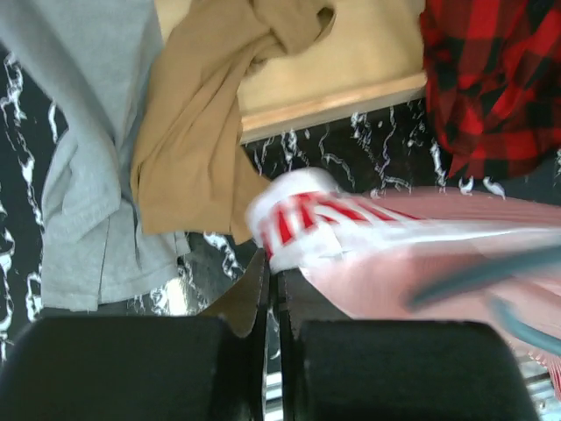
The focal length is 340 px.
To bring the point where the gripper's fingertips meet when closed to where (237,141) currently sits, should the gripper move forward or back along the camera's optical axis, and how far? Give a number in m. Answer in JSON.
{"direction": "forward", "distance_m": 0.243}

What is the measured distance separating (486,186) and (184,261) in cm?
42.0

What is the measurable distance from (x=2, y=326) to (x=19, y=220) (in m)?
0.12

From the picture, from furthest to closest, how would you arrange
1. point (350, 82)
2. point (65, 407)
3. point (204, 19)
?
1. point (350, 82)
2. point (204, 19)
3. point (65, 407)

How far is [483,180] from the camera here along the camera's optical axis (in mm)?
475

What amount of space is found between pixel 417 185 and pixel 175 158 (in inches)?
12.37

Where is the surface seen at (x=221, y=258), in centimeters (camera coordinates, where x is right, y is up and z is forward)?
(-7.5, -5.5, 42.4)

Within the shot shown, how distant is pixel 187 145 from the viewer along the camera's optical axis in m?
0.36

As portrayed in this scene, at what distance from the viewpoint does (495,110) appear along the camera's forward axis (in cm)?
44.0

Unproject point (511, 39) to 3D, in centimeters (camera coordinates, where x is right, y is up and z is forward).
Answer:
(27.5, 20.8, 40.4)

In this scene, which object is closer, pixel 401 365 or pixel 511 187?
pixel 401 365

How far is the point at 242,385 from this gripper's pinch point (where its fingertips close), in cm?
9.9

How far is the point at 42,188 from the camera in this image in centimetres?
40.8

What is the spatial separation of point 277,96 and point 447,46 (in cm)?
21.2

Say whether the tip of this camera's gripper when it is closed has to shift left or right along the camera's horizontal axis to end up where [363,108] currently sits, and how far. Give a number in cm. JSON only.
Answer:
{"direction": "right", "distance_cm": 10.9}

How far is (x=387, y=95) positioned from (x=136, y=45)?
0.29 m

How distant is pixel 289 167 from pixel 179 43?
0.19m

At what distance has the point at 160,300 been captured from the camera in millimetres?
411

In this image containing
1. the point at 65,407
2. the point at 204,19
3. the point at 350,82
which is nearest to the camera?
the point at 65,407

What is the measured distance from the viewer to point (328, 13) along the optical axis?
435mm

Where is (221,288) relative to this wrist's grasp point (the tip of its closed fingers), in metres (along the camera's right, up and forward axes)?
(-0.072, -0.072, 0.271)

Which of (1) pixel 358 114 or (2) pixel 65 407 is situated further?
(1) pixel 358 114

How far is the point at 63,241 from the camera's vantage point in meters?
0.39

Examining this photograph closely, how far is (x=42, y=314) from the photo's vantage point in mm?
395

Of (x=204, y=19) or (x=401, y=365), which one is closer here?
(x=401, y=365)

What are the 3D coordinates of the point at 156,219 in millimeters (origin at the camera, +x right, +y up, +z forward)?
(-140, -7, 382)

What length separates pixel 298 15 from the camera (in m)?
0.41
